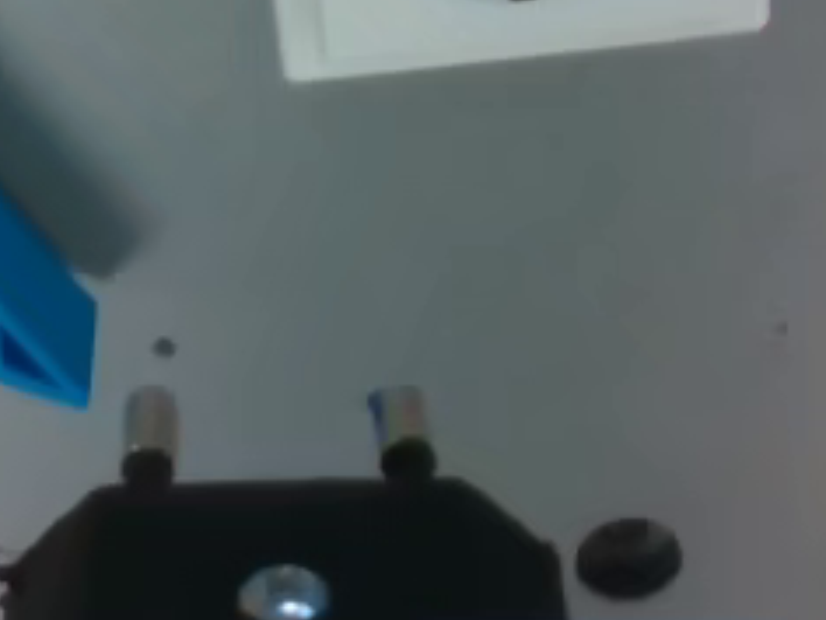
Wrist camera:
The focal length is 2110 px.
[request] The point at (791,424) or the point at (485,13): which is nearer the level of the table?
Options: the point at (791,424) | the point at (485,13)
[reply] the point at (791,424)
